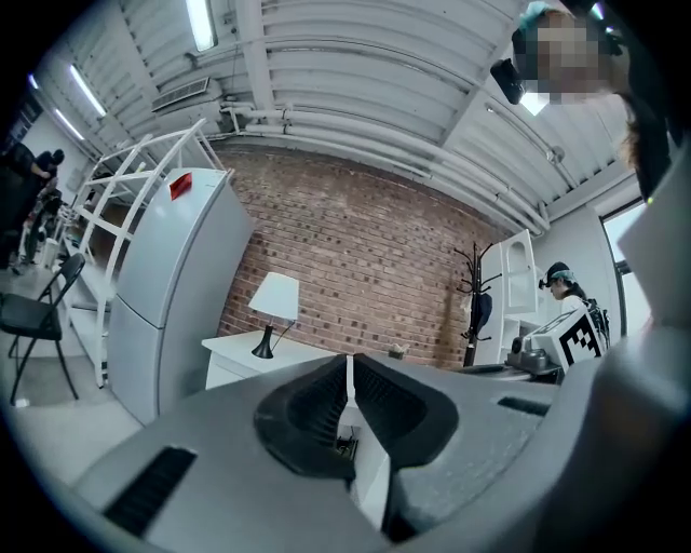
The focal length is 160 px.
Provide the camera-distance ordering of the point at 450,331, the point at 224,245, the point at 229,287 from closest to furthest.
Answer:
the point at 224,245 → the point at 229,287 → the point at 450,331

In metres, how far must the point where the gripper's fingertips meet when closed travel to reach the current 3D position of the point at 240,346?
0.793

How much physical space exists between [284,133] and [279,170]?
401mm

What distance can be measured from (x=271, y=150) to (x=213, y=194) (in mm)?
1329

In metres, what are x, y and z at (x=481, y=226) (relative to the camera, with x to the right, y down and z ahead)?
(1.568, -0.569, 1.576)

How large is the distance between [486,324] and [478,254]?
762 mm

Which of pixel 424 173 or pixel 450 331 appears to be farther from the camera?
pixel 424 173

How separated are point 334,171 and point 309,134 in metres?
0.447

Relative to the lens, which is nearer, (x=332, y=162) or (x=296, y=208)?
(x=296, y=208)

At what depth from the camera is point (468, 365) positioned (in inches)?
34.58

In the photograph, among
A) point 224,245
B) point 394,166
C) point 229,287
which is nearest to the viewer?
point 224,245

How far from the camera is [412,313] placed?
1.245m

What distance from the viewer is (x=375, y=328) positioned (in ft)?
3.892

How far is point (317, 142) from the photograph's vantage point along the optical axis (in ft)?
4.426

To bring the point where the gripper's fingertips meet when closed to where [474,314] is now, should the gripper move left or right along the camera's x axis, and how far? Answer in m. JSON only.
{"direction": "right", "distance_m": 0.859}

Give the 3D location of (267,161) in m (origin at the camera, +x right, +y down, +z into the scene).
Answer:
(-0.871, -1.224, 1.457)

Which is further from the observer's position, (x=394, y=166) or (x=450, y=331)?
(x=394, y=166)

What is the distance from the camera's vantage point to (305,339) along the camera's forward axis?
3.653 feet

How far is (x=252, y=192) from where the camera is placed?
1.347m

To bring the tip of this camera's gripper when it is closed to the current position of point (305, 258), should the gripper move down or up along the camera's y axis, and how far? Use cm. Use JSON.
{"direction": "up", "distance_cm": 17.7}

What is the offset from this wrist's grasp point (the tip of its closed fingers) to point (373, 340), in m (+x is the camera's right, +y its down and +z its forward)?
(0.180, 0.443, 1.054)

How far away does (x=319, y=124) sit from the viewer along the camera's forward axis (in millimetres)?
1340

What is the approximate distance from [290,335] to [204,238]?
83.5cm

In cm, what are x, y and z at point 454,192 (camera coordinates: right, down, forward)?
(123.1, -95.0, 158.9)

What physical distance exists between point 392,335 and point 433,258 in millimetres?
776

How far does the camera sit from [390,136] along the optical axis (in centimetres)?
116.6

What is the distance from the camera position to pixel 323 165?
150.5cm
